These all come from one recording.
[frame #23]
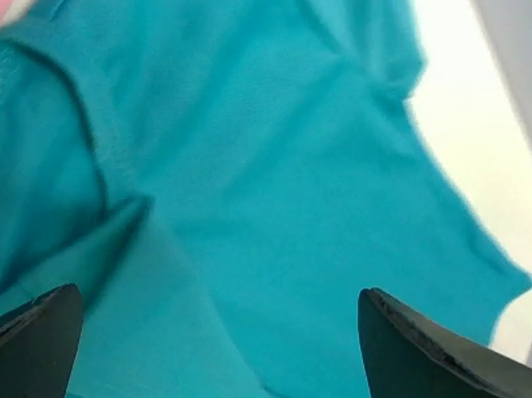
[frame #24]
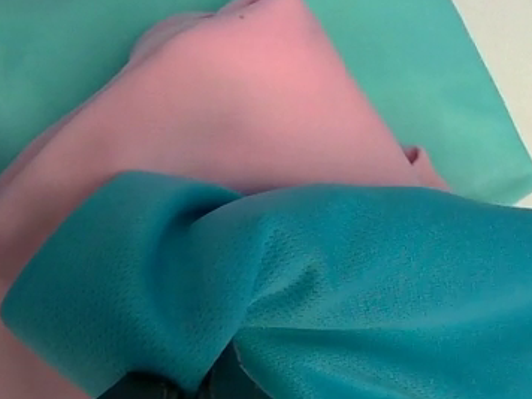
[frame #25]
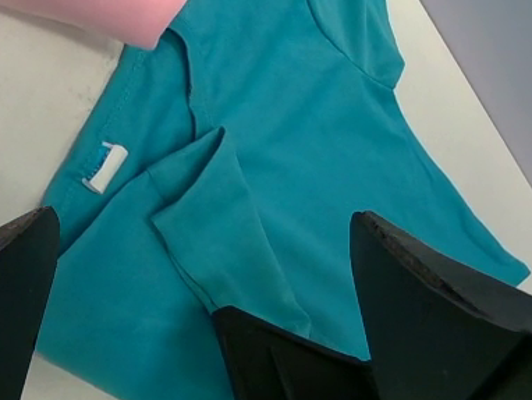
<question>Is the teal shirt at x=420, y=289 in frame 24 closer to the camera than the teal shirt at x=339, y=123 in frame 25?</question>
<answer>Yes.</answer>
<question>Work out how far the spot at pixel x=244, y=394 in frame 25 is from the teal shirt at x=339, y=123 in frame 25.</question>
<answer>Around 0.235 metres.</answer>
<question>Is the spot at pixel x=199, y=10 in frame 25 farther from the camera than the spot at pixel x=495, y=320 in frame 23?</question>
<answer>No.</answer>
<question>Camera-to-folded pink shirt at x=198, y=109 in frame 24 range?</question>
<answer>Around 0.197 metres.</answer>
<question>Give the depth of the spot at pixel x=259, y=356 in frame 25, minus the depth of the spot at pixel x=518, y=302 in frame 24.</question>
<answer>0.097 metres.</answer>
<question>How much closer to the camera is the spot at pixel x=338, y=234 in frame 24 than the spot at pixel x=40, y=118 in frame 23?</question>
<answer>0.037 metres.</answer>
